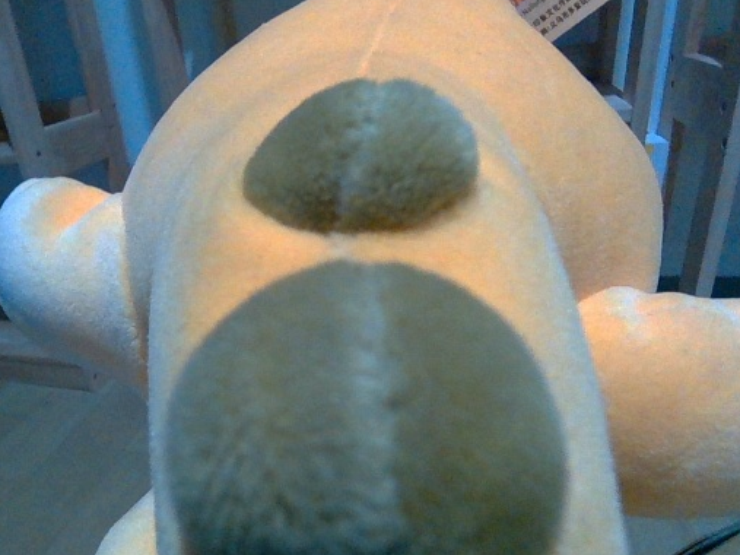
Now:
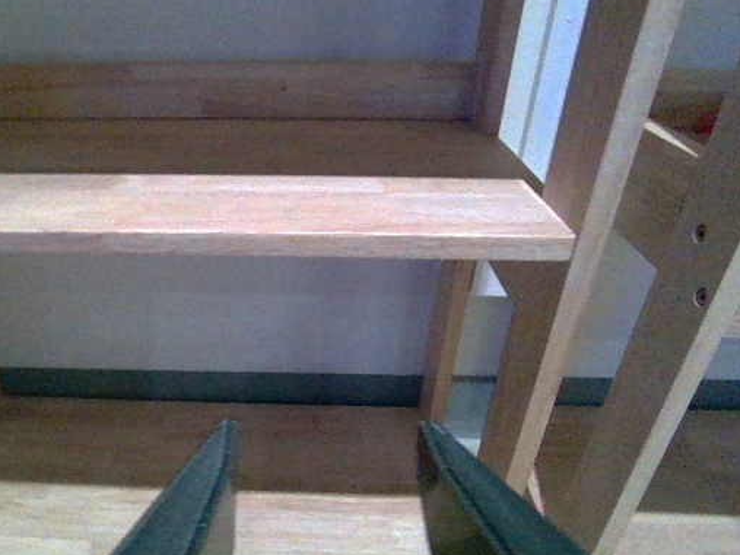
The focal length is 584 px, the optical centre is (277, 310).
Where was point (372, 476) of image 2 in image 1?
hidden
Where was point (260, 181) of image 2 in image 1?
hidden
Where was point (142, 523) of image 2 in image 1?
on the gripper
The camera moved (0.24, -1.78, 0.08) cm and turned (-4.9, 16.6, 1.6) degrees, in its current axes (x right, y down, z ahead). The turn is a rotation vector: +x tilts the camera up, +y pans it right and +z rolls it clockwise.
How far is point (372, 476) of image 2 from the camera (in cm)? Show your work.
Match in image 1: hidden, so can't triangulate
Depth by eye ≈ 72.1 cm
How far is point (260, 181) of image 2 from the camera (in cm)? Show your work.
Match in image 1: hidden, so can't triangulate
Depth by eye ≈ 45.9 cm
